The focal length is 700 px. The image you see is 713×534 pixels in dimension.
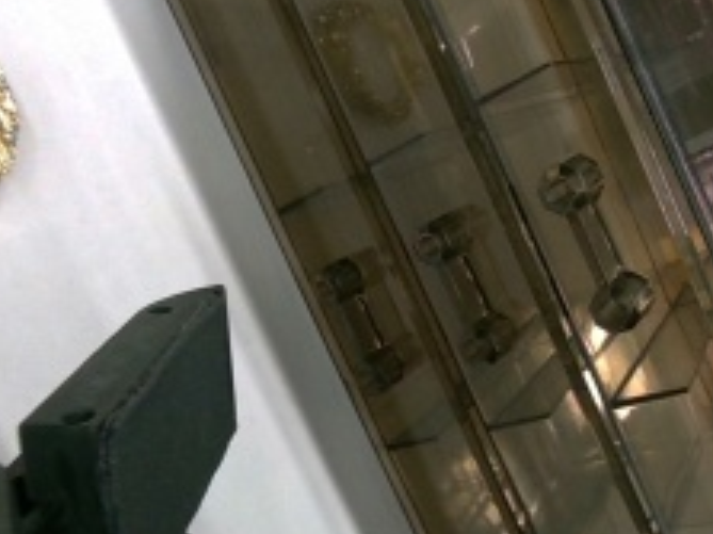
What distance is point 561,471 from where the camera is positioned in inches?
6.39

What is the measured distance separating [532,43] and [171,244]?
9.3 cm

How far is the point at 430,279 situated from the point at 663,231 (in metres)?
0.06

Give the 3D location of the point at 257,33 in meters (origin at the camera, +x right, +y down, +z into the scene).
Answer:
(-0.024, -0.058, 0.178)

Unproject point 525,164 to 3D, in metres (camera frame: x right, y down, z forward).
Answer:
(0.036, -0.022, 0.145)

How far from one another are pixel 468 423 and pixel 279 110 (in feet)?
0.30

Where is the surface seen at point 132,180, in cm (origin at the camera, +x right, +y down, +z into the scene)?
(-5.1, -2.0, 16.7)

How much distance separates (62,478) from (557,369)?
11.4 cm

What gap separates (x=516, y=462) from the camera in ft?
0.56

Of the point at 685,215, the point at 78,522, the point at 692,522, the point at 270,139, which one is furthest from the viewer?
the point at 270,139

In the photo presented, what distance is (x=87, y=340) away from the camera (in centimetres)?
14.8

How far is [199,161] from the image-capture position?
0.598 ft

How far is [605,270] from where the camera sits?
13.9 cm

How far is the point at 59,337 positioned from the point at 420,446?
0.305ft

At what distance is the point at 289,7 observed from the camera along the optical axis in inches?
6.70

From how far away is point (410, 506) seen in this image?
192 millimetres

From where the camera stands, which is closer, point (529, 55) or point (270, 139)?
point (529, 55)

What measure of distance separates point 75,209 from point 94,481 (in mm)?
100

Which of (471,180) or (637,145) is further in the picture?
(471,180)

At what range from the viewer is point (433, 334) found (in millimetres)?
172

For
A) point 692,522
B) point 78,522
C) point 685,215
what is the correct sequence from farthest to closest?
point 692,522, point 685,215, point 78,522

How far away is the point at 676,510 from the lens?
0.15 m

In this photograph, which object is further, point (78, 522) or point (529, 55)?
point (529, 55)
